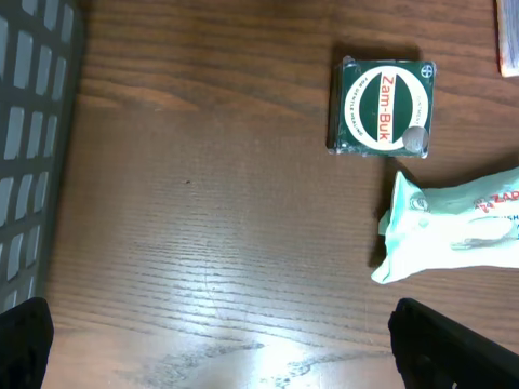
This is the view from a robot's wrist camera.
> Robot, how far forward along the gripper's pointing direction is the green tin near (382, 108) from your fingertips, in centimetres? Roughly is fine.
roughly 16 cm
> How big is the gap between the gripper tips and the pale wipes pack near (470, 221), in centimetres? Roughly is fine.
roughly 21 cm
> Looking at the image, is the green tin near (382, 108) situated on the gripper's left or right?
right
